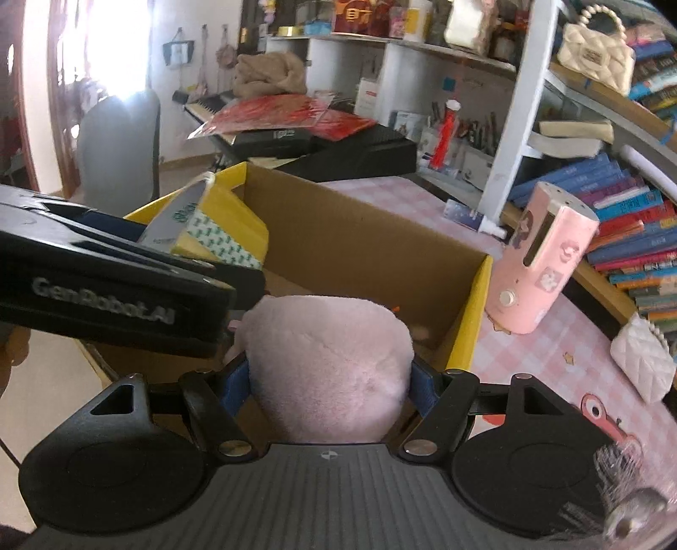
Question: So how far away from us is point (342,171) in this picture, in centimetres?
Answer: Maybe 57.6 cm.

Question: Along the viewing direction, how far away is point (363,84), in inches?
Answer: Around 30.8 in.

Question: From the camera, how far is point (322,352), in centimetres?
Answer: Approximately 10.9 cm.

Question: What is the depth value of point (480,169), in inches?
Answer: It's roughly 25.0 in from the lens.

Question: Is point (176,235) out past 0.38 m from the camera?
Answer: No.

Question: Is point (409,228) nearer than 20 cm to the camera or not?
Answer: No.

